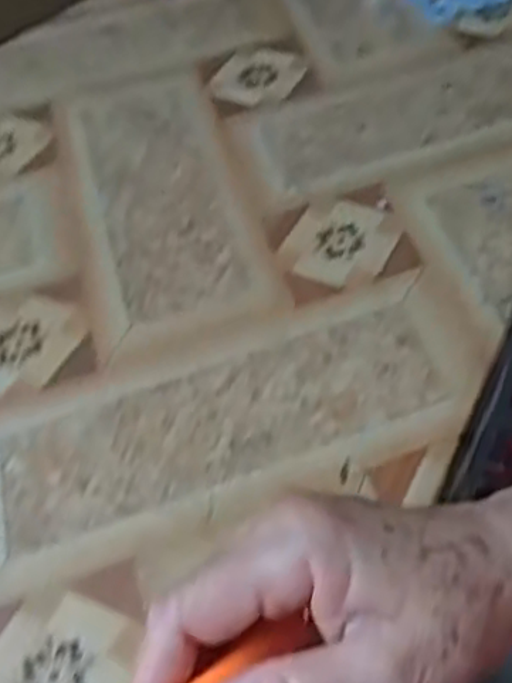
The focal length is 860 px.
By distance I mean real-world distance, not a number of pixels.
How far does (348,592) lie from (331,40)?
1.671ft

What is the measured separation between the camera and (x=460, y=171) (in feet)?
1.689

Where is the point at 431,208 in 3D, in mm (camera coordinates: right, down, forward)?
(100, -75, 489)

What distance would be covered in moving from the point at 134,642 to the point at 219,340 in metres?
0.160

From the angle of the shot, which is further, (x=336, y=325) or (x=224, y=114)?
(x=224, y=114)

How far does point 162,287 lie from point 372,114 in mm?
199

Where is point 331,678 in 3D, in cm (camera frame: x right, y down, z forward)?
(2.0, 9.1, 22.5)

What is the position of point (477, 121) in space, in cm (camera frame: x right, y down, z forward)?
(13.9, -13.6, 54.3)

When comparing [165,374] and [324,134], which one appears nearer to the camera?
[165,374]

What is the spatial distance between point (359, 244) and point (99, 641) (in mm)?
251

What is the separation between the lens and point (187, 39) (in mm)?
651

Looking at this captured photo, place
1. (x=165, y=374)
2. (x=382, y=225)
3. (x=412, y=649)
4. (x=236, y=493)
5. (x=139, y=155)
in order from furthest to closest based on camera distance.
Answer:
(x=139, y=155), (x=382, y=225), (x=165, y=374), (x=236, y=493), (x=412, y=649)

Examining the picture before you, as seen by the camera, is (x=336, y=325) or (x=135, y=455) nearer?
(x=135, y=455)

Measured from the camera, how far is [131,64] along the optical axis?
0.636 m

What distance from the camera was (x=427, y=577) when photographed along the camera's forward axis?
23.5 cm

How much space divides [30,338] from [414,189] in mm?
233

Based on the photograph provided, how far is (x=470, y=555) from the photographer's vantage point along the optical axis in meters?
0.243

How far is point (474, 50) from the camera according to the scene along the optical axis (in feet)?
2.039

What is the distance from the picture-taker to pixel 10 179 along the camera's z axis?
1.758ft

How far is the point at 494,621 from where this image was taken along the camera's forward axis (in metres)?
0.240

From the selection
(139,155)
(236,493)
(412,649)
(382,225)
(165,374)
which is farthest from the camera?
(139,155)

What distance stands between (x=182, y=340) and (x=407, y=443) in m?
0.128

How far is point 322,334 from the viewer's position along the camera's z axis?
0.428 meters
